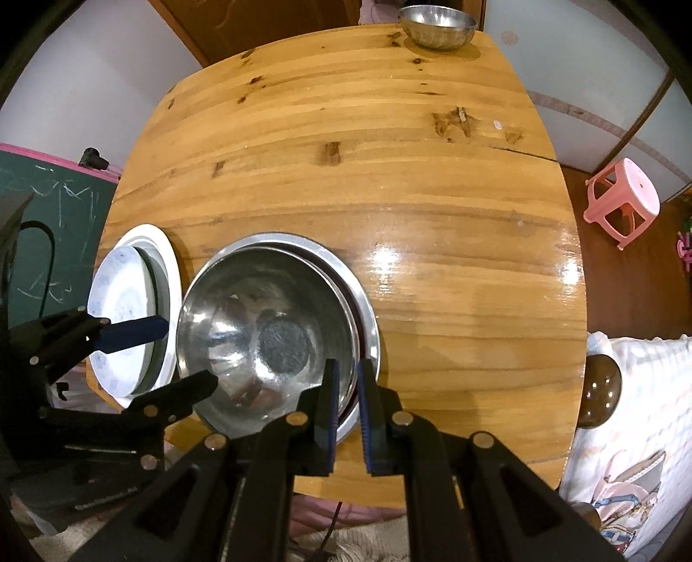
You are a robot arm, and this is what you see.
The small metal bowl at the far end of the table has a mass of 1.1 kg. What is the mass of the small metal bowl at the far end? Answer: The small metal bowl at the far end has a mass of 1.1 kg.
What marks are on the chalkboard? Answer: The chalkboard has white chalk scribbles on it.
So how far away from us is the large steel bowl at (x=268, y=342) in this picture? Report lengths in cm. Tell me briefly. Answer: Roughly 17.4 centimeters.
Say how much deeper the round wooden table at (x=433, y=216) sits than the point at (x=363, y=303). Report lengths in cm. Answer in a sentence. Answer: It's 5.5 centimeters farther away.
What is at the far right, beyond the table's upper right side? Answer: It is a small pink plastic stool.
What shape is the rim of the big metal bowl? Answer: The rim of the big metal bowl is round.
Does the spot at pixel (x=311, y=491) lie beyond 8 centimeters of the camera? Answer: Yep.
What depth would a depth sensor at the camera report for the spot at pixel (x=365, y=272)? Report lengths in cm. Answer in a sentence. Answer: The spot at pixel (x=365, y=272) sits about 20.4 centimeters away.
